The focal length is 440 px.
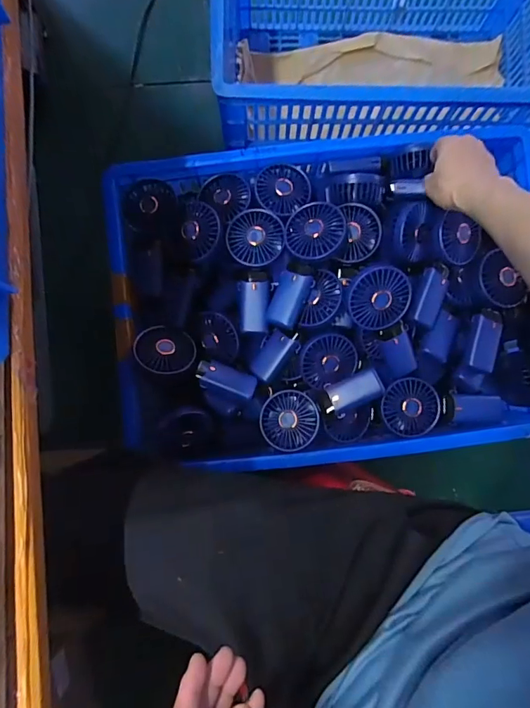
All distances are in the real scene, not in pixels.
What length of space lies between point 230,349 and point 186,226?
0.190 m

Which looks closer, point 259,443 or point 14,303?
point 14,303

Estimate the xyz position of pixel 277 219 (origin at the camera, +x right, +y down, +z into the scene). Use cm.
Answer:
(1.8, -19.9, 66.2)

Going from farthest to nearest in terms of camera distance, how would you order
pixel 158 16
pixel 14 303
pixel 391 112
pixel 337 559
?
1. pixel 158 16
2. pixel 391 112
3. pixel 337 559
4. pixel 14 303

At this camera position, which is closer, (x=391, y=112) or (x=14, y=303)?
(x=14, y=303)

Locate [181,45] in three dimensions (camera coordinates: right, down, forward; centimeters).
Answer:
(-21.6, -80.1, 115.5)

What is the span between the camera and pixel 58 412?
1082 mm

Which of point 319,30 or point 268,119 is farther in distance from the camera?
point 319,30

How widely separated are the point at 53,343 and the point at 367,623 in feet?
3.193

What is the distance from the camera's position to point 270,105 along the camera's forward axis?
0.738 meters

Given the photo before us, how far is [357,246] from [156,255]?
1.014ft

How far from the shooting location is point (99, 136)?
109.6 centimetres

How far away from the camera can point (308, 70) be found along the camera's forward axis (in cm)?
111.9

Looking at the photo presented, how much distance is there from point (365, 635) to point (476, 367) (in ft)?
1.351

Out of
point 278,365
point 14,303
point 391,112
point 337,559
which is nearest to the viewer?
point 14,303

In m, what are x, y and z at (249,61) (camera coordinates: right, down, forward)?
(-0.036, -0.690, 1.050)

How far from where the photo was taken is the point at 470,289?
2.241 ft

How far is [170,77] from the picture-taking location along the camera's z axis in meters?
1.164

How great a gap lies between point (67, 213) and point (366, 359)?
2.751 ft

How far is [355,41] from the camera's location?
113.1cm

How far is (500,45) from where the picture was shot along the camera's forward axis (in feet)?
3.521

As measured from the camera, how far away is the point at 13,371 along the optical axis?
293 mm

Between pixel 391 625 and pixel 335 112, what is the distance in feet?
2.440
